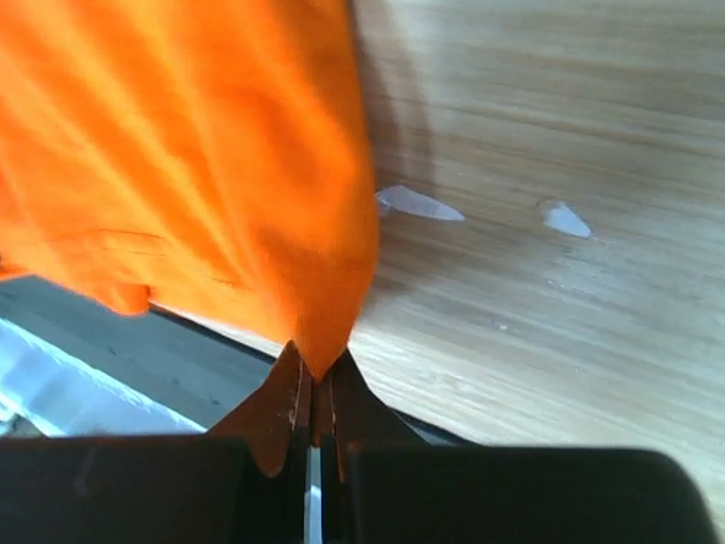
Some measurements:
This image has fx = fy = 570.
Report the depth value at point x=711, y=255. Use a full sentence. The range from the camera to point x=711, y=255 is 9.2 centimetres.
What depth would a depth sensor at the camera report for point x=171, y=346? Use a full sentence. The z-distance from the camera to point x=171, y=346 is 24.9 centimetres.
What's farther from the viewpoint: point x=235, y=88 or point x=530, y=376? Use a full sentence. Of point x=235, y=88 and point x=530, y=376, the one sitting further away is point x=530, y=376.
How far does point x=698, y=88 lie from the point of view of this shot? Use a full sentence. Point x=698, y=88 has a depth from the camera of 7.5 centimetres.
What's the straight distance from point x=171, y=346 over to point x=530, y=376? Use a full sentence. The real-world distance between point x=171, y=346 and point x=530, y=376 is approximately 16.8 centimetres.
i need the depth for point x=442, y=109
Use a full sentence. As far as I can tell, point x=442, y=109 is 9.6 centimetres from the camera.
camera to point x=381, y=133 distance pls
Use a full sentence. Point x=381, y=133 appears at a camera distance of 10.6 centimetres.
